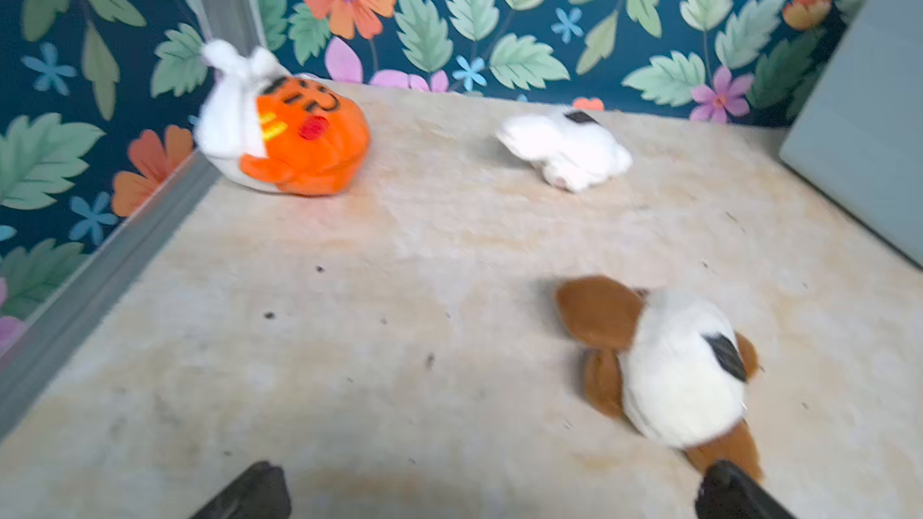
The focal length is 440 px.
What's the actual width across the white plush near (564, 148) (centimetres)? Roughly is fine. approximately 5 cm
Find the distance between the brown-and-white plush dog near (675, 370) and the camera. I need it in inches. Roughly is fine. approximately 7 in
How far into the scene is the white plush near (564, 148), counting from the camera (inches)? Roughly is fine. approximately 12 in
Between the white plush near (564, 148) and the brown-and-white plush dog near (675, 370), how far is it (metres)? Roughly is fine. approximately 0.16 m
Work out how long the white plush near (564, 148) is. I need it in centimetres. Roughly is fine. approximately 7 cm
